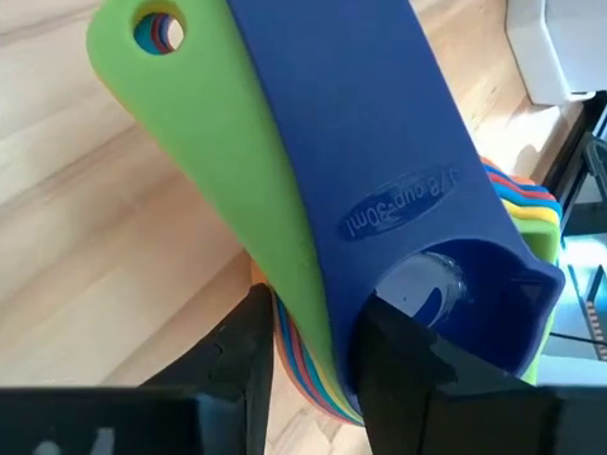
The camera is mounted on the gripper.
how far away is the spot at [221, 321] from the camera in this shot It's about 8.0 centimetres away.
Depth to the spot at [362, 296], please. The depth is 8.8 centimetres.
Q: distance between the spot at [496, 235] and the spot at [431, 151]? I get 2.5 centimetres.
